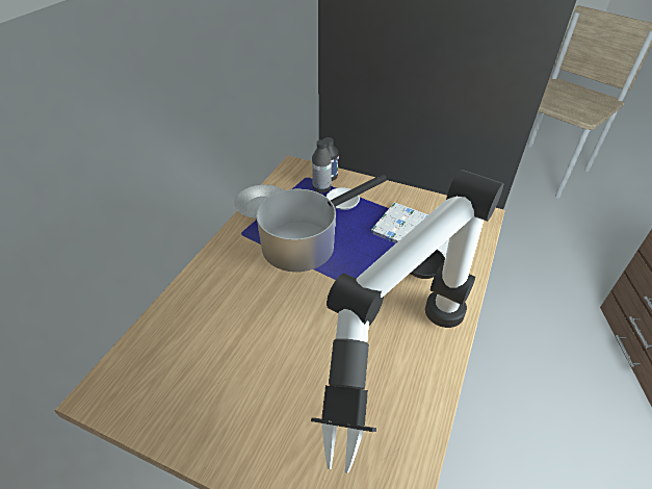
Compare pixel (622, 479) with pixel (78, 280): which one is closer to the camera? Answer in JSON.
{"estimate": "pixel (622, 479)"}
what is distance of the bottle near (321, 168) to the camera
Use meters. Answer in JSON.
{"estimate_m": 1.35}
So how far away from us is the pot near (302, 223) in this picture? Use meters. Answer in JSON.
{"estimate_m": 1.30}
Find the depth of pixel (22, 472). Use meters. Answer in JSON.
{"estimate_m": 1.53}
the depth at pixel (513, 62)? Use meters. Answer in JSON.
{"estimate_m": 1.36}
